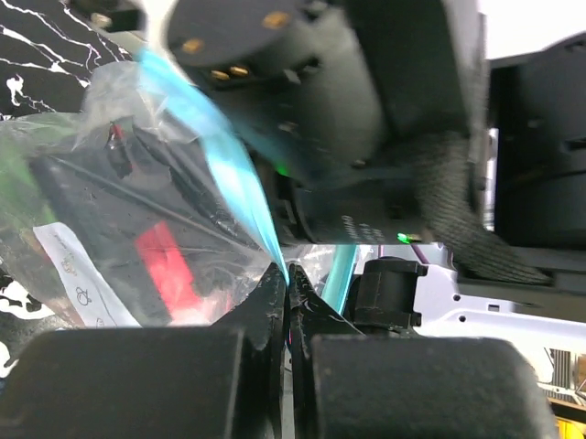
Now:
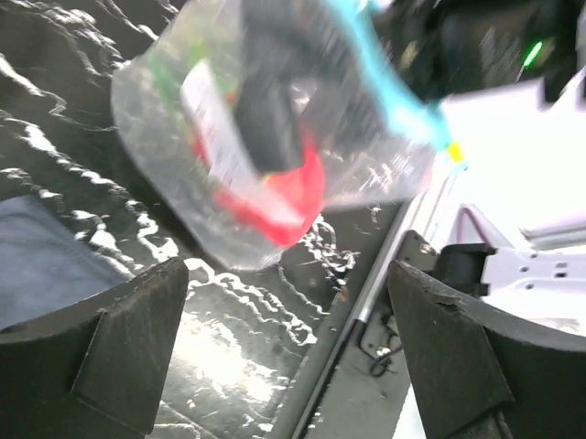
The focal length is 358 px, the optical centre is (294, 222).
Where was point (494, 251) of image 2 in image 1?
[425, 270]
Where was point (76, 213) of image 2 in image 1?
out of view
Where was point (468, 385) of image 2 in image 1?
on the gripper
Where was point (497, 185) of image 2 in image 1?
hidden
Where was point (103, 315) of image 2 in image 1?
on the gripper
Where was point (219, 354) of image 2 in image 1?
hidden
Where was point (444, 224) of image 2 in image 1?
hidden
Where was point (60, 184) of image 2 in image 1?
out of view
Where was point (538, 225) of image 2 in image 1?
hidden
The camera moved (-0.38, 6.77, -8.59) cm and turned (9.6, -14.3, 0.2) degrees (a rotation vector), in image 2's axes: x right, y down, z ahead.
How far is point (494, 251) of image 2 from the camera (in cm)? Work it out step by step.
Same point in image 1: (425, 270)
Lens distortion: small
With the camera's turn undone = (425, 270) rotated by (-9.6, 14.3, -0.2) degrees = (548, 344)
Parallax in y = 344 − 251 = 93 px
Pixels from centre = 344 − 222 = 122 px
Depth = (focal length × move down − pixels from centre × move ahead) / parallax = (358 × 6.77 − 122 × (-8.59)) / 93 = (2423.66 − (-1047.98)) / 93 = 3471.64 / 93 = 37.3 cm
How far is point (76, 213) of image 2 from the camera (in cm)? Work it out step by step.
Same point in image 1: out of view, so can't triangulate
Depth by eye ≈ 33.5 cm
